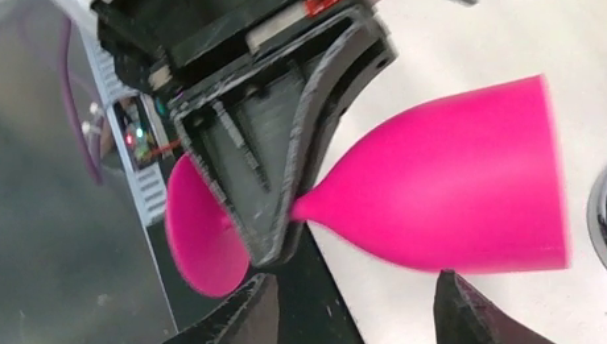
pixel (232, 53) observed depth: 27.1 centimeters
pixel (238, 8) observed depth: 25.6 centimeters
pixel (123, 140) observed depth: 56.4 centimeters
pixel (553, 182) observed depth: 19.4 centimeters
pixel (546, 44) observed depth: 53.1 centimeters
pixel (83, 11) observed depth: 43.4 centimeters
